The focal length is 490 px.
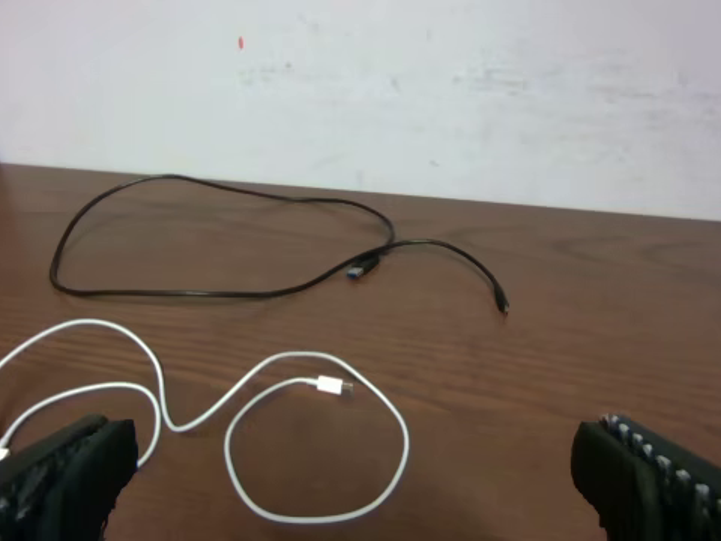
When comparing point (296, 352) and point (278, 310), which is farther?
point (278, 310)

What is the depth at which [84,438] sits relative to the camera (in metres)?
0.079

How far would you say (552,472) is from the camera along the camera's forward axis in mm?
282

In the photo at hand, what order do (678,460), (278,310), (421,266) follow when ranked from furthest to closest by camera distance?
(421,266), (278,310), (678,460)

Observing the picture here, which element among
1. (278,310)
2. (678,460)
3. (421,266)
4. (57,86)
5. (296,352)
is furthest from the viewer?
(57,86)

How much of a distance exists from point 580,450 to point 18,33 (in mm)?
718

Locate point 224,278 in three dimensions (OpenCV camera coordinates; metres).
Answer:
(-0.122, 0.007, 0.438)

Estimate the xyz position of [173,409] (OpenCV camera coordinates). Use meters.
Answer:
(-0.119, 0.089, 0.309)

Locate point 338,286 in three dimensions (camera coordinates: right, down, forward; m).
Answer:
(-0.020, 0.014, 0.437)

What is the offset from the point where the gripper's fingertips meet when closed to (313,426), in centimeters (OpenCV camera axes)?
(-2.8, 6.3, 20.9)

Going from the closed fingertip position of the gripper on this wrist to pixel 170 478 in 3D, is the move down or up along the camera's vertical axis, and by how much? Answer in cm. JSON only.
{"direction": "down", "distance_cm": 8.1}

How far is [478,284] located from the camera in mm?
449

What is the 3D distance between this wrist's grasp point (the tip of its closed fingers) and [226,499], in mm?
199

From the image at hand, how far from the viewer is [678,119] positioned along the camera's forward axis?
0.537m

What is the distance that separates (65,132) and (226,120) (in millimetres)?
219

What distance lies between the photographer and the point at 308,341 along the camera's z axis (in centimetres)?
37.1

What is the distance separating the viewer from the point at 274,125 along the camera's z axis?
587mm

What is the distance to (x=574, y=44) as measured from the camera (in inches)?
20.06

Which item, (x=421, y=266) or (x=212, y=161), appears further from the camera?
(x=212, y=161)

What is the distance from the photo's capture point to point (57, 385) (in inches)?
12.64

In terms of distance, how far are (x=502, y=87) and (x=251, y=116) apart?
0.292 metres

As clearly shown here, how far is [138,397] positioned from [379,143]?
0.393 meters

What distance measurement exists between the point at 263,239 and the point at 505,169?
29.9 cm

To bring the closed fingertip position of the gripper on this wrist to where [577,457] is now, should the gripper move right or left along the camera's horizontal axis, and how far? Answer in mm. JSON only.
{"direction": "right", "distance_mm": 44}

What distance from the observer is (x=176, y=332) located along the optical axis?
37.2 centimetres

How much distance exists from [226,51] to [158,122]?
12.7 cm

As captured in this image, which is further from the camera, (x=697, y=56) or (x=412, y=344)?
(x=697, y=56)
